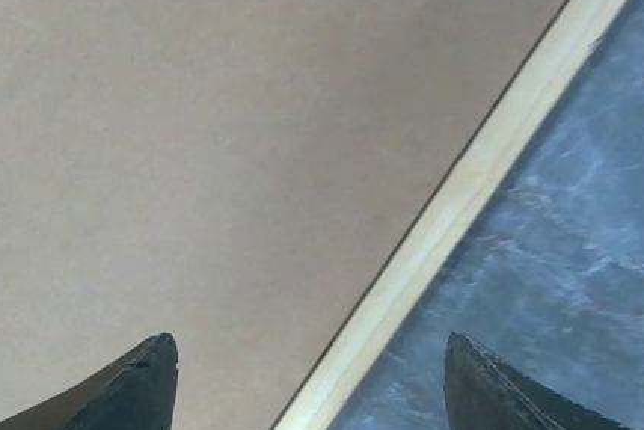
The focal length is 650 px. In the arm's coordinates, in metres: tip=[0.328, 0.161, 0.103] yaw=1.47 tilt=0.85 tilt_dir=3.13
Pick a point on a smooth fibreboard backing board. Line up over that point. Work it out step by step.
Smooth fibreboard backing board: at (74, 130)
Where the gripper would land: (333, 310)
Offset right in the image: about -0.096 m
Offset up in the image: about 0.066 m
Image right, in the arm's axes = (cos(yaw), sin(yaw)) = (cos(1.47), sin(1.47)) = (0.101, 0.995)
Image up, in the arm's axes = (-sin(yaw), cos(yaw)) = (-0.995, 0.101)
Move = offset right * image right + offset up * image up = -0.096 * (0.101, 0.995) + 0.066 * (-0.995, 0.101) = (-0.075, -0.089) m
New position = tip + move = (0.328, 0.161) + (-0.075, -0.089) = (0.253, 0.072) m
Distance to move = sqrt((-0.075)^2 + (-0.089)^2) = 0.116 m
Lined up before moving (within 0.02 m)? 0.116 >= 0.02, so no
